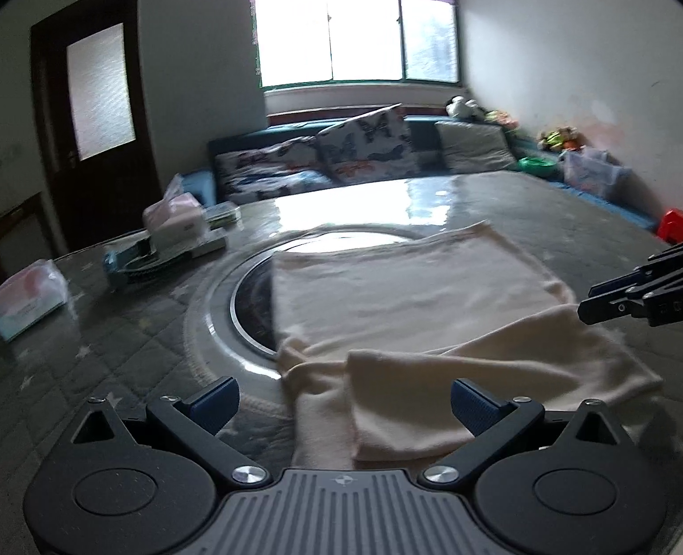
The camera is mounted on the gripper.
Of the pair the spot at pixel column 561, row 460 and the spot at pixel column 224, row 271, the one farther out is the spot at pixel column 224, row 271.
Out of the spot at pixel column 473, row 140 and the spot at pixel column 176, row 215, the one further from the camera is the spot at pixel column 473, row 140.
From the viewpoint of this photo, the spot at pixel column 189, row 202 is 452 millimeters away.
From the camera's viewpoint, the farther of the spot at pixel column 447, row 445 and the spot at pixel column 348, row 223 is the spot at pixel column 348, row 223.
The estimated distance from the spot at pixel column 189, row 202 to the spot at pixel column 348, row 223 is 242 millimeters.
